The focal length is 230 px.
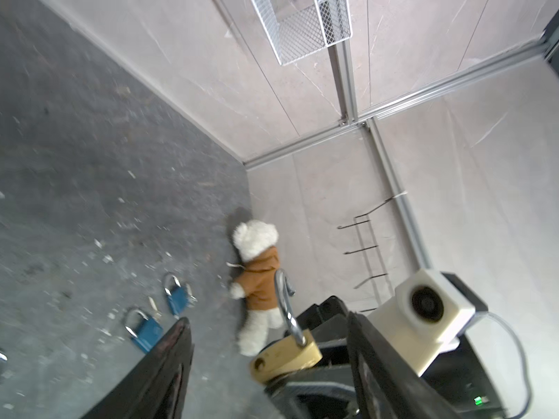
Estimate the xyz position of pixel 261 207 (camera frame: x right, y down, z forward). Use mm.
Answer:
(-69, -12, 894)

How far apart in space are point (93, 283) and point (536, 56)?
1145 millimetres

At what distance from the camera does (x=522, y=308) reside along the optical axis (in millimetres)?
580

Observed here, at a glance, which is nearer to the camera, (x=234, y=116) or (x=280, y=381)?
(x=280, y=381)

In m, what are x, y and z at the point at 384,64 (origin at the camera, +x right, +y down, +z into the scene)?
(0.278, -0.364, 0.618)

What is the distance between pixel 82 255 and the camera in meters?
0.303

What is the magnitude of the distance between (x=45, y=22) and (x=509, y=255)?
3.367 ft

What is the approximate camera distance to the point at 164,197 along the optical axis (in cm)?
46.1

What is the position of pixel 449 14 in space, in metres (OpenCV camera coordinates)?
(0.385, -0.413, 0.524)

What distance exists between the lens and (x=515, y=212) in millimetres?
618

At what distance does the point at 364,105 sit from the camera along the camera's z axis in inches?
30.01

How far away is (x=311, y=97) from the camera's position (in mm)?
681

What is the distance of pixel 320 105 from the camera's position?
2.358 ft

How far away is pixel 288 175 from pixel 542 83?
750 mm

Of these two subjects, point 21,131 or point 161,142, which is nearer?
point 21,131

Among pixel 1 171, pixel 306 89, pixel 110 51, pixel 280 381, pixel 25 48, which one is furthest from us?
pixel 306 89

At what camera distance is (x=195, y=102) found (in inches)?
23.88

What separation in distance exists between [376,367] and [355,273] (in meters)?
0.702

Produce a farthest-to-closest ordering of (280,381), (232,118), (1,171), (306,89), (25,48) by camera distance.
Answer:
(232,118)
(306,89)
(25,48)
(1,171)
(280,381)

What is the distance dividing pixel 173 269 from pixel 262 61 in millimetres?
469

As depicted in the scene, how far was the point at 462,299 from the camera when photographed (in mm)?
150

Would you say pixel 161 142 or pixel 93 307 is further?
pixel 161 142

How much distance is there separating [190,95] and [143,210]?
1.063ft
